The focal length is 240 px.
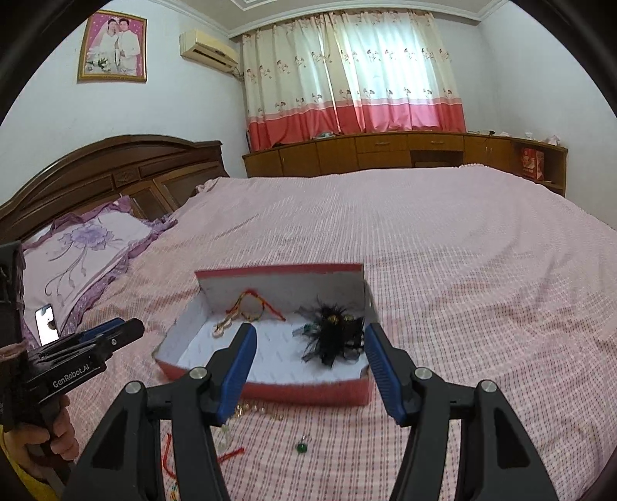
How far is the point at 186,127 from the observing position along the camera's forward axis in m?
1.34

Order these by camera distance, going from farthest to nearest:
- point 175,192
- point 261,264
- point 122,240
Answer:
point 175,192 → point 122,240 → point 261,264

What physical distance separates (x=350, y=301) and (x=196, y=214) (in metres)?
0.81

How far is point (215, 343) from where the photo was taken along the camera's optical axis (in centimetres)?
32.3

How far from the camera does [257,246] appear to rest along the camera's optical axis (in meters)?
0.59

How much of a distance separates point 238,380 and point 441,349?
25.1 cm

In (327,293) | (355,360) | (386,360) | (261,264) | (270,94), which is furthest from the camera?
(270,94)

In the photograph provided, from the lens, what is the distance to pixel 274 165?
2.16 m

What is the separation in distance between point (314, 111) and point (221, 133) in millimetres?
955

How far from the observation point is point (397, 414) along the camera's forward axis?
6.5cm

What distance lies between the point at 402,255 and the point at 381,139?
6.311ft

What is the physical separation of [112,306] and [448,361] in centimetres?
64.9

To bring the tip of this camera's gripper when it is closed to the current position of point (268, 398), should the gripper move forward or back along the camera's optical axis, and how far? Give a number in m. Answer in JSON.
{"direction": "forward", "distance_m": 0.091}

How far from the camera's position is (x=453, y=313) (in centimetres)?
27.8

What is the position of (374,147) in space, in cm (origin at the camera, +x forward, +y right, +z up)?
(193.4, 60.1, 111.9)

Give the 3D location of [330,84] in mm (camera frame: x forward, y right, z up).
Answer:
(1864, 212, 1861)

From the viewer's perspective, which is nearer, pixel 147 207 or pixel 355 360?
pixel 355 360

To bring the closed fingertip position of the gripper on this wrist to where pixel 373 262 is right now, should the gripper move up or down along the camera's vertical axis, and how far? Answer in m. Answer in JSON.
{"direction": "up", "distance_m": 0.048}

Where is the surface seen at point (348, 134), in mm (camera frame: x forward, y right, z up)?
(1943, 365, 1248)

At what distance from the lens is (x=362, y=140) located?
1.93 metres

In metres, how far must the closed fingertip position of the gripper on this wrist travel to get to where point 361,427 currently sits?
0.14

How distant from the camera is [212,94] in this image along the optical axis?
1.57 meters

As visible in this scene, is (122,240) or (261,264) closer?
(261,264)

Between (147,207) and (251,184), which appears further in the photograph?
(251,184)

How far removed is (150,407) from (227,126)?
237.9 centimetres

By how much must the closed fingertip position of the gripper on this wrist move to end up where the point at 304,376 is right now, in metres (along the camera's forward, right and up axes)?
(0.126, -0.006, -0.089)

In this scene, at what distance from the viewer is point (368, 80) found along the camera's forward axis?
5.982 ft
